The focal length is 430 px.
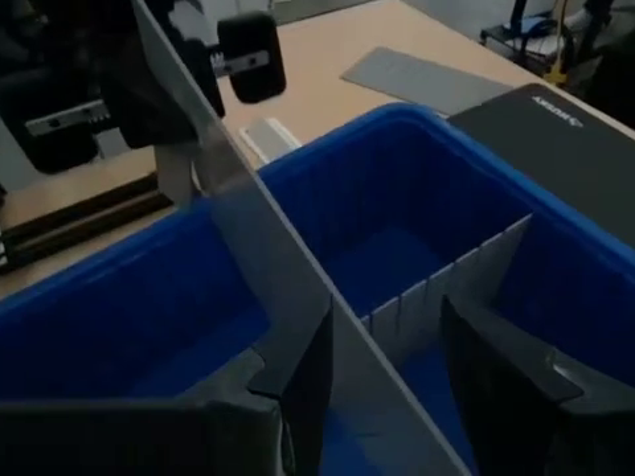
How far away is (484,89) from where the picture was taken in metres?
0.958

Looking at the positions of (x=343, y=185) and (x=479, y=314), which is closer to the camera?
(x=479, y=314)

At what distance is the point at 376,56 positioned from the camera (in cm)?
108.3

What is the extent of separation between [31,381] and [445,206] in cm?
49.9

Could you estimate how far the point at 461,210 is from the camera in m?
0.534

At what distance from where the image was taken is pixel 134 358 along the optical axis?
50.8cm

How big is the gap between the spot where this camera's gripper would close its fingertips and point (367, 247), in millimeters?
520

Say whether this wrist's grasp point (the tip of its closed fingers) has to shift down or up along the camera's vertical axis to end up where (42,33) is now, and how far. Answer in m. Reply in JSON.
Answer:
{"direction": "up", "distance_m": 0.170}

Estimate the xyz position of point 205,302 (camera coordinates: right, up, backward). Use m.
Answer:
(-0.137, -0.079, -0.540)

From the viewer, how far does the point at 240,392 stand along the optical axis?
6.2 centimetres

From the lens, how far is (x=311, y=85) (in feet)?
3.268

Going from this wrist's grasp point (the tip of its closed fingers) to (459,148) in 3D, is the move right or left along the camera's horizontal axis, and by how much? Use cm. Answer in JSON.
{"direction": "right", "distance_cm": 15.2}

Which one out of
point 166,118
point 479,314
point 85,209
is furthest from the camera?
point 85,209

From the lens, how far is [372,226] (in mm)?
634

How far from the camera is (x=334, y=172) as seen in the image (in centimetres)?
54.5

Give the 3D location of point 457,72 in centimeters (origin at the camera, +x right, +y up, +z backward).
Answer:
(33.8, 40.1, -101.8)

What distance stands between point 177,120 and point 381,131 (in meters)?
0.338

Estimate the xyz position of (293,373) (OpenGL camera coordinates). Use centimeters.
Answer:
(-0.4, -2.2, -7.0)

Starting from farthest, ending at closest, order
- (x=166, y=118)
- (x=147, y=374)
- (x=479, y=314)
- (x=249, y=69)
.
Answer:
(x=147, y=374)
(x=249, y=69)
(x=166, y=118)
(x=479, y=314)

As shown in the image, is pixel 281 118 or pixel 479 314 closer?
pixel 479 314

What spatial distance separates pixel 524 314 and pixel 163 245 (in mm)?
418

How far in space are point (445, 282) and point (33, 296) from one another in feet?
1.294

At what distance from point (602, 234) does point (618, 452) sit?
421mm

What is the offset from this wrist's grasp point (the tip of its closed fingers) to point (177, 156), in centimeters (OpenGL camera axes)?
(-11.8, 7.8, -20.9)

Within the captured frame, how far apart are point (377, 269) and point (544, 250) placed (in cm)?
22.6

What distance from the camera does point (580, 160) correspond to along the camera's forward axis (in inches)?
29.06
